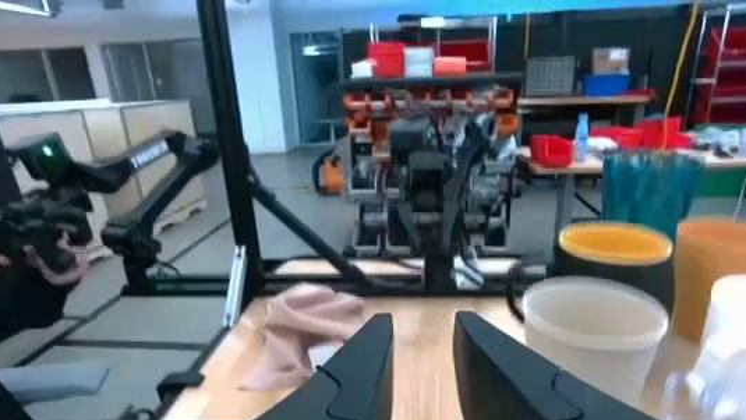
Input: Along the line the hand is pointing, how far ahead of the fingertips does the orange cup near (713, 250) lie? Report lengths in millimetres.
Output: Approximately 258 mm.
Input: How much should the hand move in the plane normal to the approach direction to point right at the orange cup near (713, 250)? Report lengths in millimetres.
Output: 270 mm right, 74 mm down.
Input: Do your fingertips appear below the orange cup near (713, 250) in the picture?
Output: Yes.
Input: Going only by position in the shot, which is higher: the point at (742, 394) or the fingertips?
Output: The fingertips.
